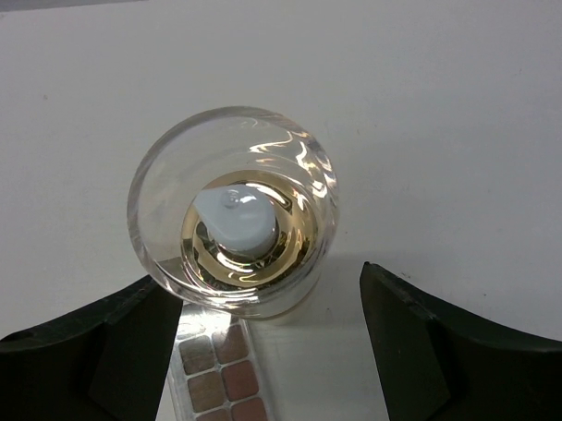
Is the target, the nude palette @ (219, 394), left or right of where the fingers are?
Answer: left
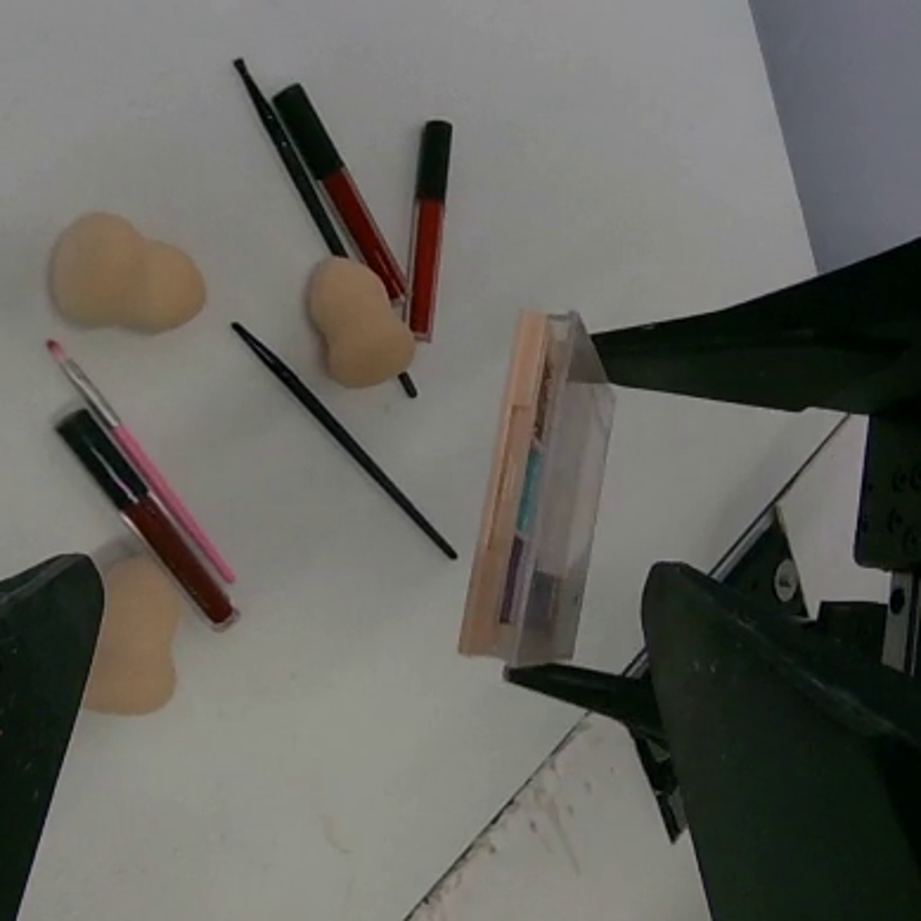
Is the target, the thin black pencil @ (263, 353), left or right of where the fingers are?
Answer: left
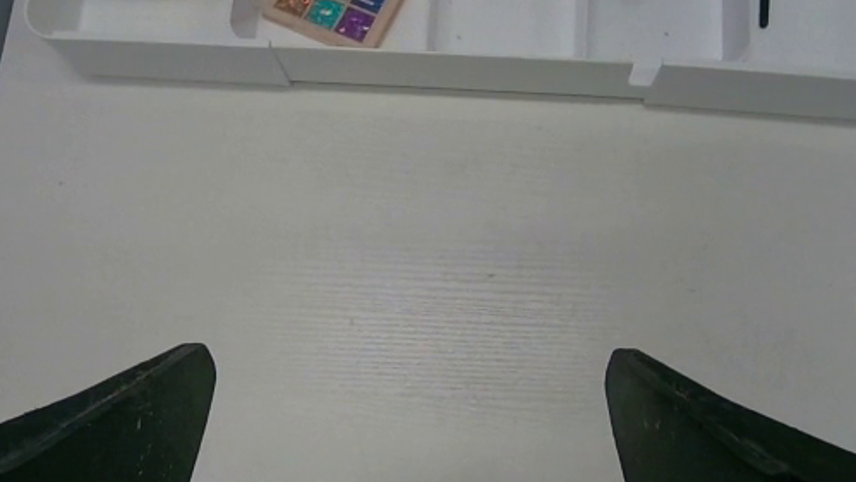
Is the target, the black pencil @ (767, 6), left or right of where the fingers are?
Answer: right
